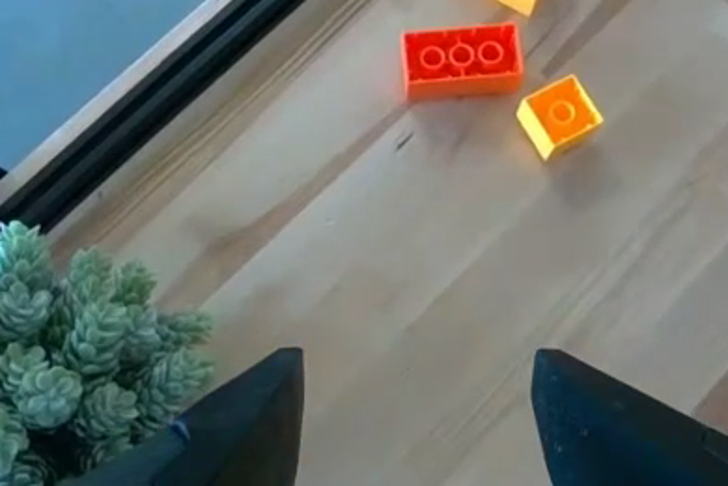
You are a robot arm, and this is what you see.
1. In pixel coordinates where y counts downward from the top row, which of the green spiky plant or the small orange block at x=559, y=113 has the smaller y value?
A. the small orange block B. the green spiky plant
A
2. Suppose the green spiky plant gets nudged to the left in the picture; would it end up more centred?
A. yes B. no
B
3. Which direction word would mislead someone about where the small orange block at x=559, y=113 is relative to the green spiky plant, left or right?
A. left B. right
A
4. If the gripper moved left, as seen from its wrist camera, would that carry it toward the small orange block at x=559, y=113?
A. yes B. no
B
5. In pixel coordinates with the origin at the top-left and y increasing downward, which has the smaller y value: the small orange block at x=559, y=113 or the green spiky plant?
A. the green spiky plant B. the small orange block
B
